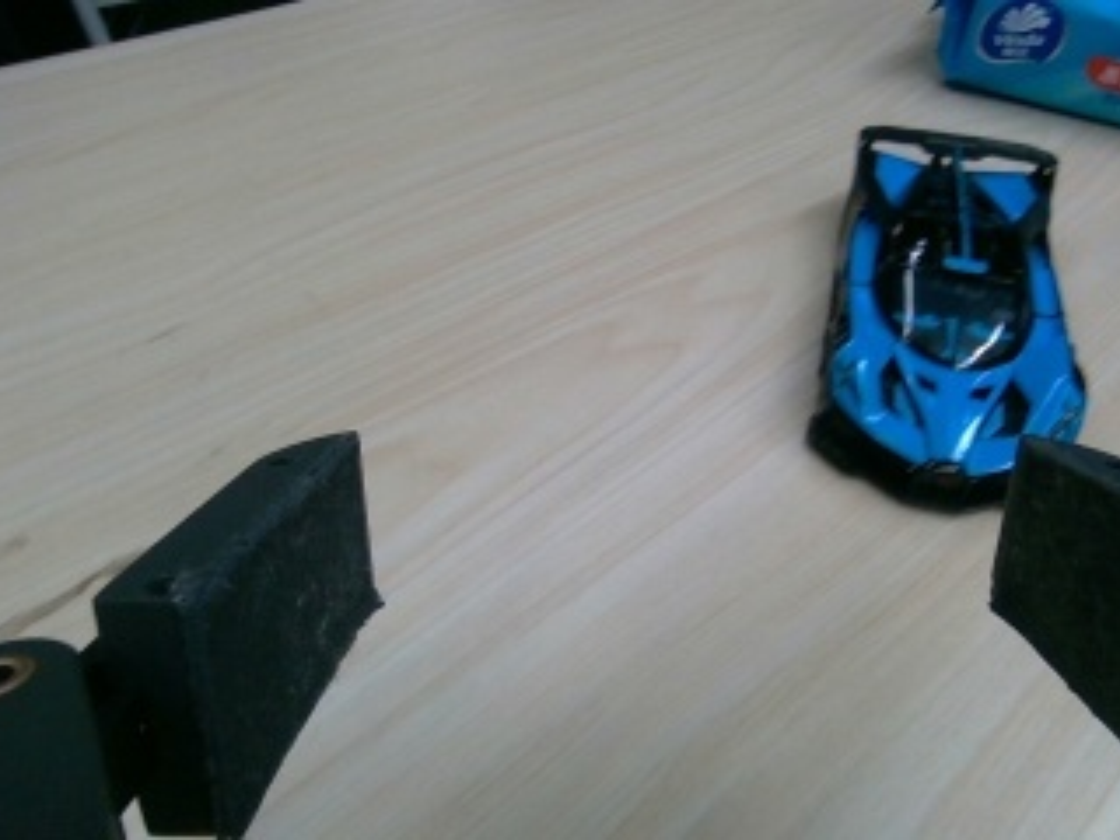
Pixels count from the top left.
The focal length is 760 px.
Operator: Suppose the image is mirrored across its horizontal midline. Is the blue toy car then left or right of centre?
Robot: Right
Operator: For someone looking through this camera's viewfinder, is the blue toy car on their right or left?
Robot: Right
